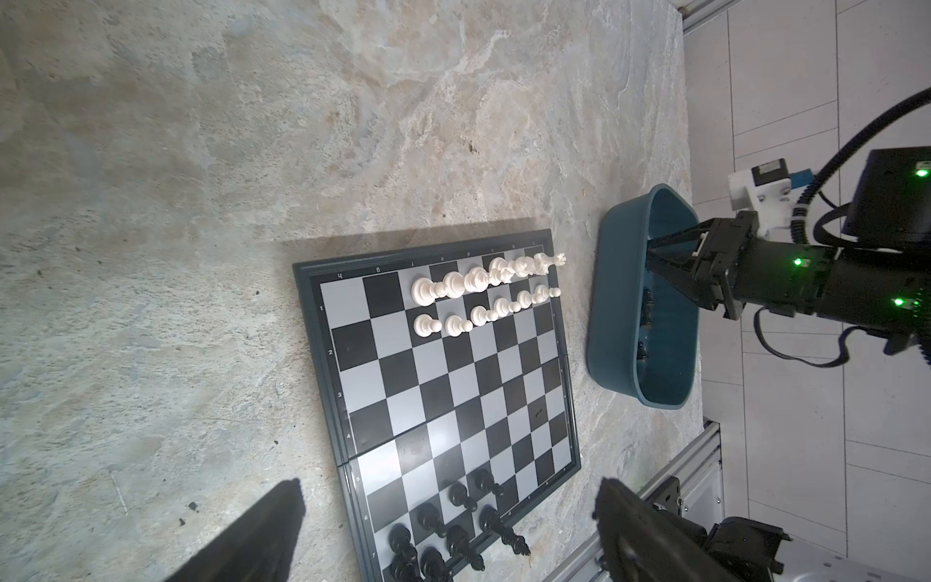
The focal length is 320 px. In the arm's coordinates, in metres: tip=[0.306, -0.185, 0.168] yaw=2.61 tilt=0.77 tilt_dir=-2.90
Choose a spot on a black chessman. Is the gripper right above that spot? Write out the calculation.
Black chessman: at (489, 520)
Going straight down, the gripper lands at: (320, 405)
Offset right in the image: about 0.140 m
Offset up in the image: about -0.109 m
Image right, in the arm's axes = (cos(yaw), sin(yaw)) = (cos(2.61), sin(2.61)) = (-0.862, 0.507)
Image up, in the arm's axes = (-sin(yaw), cos(yaw)) = (-0.507, -0.862)
Move = offset right * image right + offset up * image up = 0.140 * (-0.862, 0.507) + (-0.109) * (-0.507, -0.862) = (-0.065, 0.165) m
Target = tip + move = (0.306, -0.185) + (-0.065, 0.165) = (0.241, -0.020) m
Distance to move = sqrt((-0.065)^2 + 0.165^2) = 0.177 m
Lined up (within 0.02 m)? 0.177 >= 0.02, so no
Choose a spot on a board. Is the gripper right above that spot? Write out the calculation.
Board: at (441, 407)
Going straight down, the gripper lands at: (320, 405)
Offset right in the image: about 0.092 m
Offset up in the image: about -0.014 m
Image right, in the arm's axes = (cos(yaw), sin(yaw)) = (cos(2.61), sin(2.61)) = (-0.862, 0.507)
Image up, in the arm's axes = (-sin(yaw), cos(yaw)) = (-0.507, -0.862)
Move = offset right * image right + offset up * image up = 0.092 * (-0.862, 0.507) + (-0.014) * (-0.507, -0.862) = (-0.072, 0.059) m
Target = tip + move = (0.306, -0.185) + (-0.072, 0.059) = (0.234, -0.126) m
Distance to move = sqrt((-0.072)^2 + 0.059^2) = 0.093 m
Lined up (within 0.02 m)? 0.093 >= 0.02, so no
